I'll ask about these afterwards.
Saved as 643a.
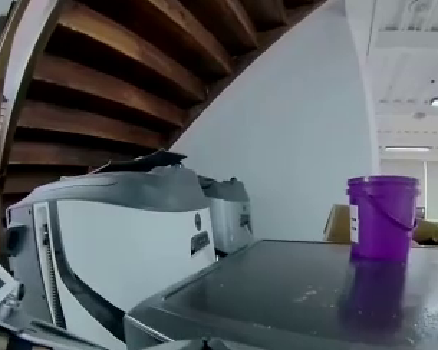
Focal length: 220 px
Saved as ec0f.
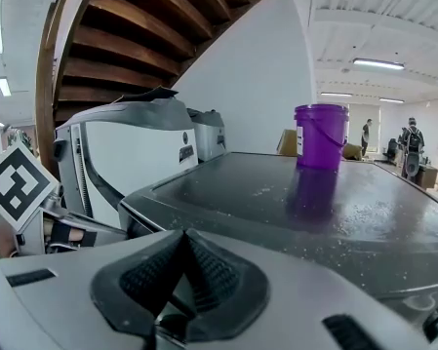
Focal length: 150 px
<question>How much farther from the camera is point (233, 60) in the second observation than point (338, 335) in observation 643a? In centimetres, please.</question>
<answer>106.3 centimeters.</answer>
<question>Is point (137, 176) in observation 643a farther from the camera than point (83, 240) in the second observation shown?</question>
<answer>Yes.</answer>
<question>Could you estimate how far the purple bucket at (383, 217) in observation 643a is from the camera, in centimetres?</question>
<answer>Roughly 37.0 centimeters.</answer>
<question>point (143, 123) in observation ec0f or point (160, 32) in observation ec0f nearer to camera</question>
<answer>Point (143, 123) in observation ec0f.</answer>
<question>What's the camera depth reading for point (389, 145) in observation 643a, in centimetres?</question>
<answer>Roughly 471.4 centimeters.</answer>
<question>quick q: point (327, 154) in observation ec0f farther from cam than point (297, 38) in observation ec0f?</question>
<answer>No.</answer>
